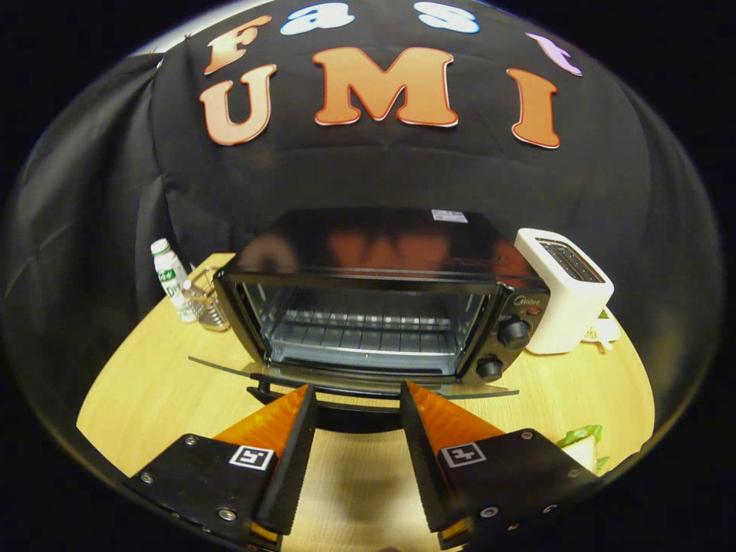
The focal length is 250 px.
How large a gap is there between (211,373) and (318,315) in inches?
8.06

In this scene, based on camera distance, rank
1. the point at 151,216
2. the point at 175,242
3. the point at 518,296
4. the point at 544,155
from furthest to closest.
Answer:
the point at 175,242, the point at 151,216, the point at 544,155, the point at 518,296

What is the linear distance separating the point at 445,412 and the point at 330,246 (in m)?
0.204

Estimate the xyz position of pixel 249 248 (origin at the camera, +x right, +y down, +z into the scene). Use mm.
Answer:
(-134, -38, 263)

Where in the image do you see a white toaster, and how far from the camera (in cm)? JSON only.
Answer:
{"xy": [566, 296], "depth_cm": 26.0}

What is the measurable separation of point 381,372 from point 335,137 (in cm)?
60.7

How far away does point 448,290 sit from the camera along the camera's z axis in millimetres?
200

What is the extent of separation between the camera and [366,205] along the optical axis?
66.1 cm

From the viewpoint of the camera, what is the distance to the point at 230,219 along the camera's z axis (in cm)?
76.5

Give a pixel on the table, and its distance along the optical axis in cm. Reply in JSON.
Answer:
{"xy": [164, 391], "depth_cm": 25.8}

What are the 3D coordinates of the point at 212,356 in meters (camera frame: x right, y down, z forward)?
(-0.251, 0.149, 0.331)

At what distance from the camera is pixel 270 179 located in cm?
64.7

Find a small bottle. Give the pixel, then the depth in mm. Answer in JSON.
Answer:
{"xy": [171, 277], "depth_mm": 345}

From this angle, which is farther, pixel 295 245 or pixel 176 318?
pixel 176 318

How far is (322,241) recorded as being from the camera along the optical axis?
265 millimetres

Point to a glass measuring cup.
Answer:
(208, 302)

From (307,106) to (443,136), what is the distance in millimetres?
352

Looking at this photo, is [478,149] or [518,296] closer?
[518,296]

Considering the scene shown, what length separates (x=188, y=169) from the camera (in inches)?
25.15

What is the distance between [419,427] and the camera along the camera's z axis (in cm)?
9.0

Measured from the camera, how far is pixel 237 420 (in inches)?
9.43
